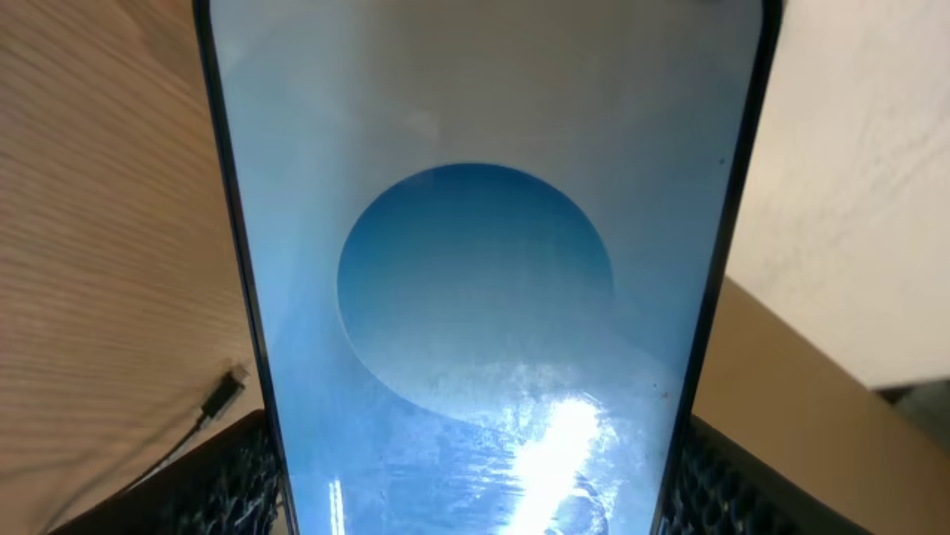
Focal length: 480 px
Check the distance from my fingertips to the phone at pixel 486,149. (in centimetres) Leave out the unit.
5.7
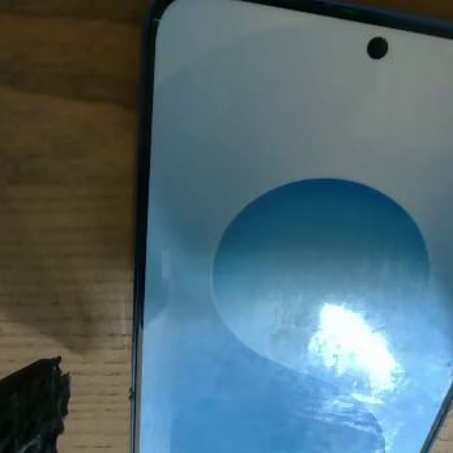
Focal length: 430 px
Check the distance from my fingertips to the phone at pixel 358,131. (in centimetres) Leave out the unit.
5.8
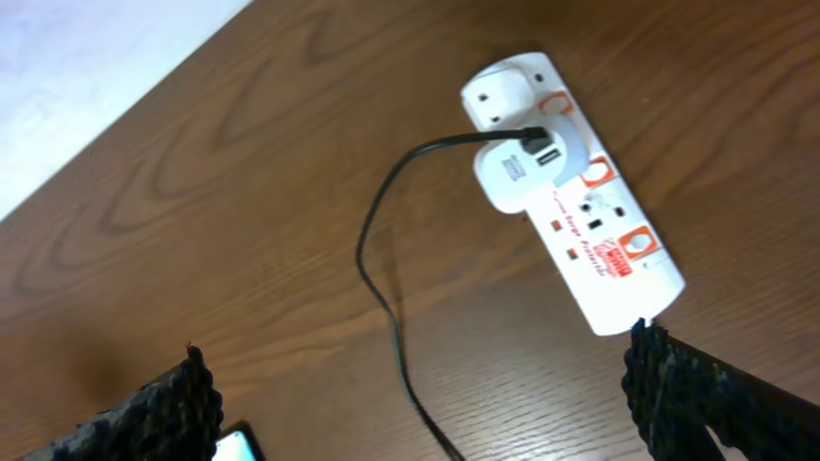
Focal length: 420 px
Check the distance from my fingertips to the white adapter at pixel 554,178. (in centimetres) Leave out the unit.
20.6
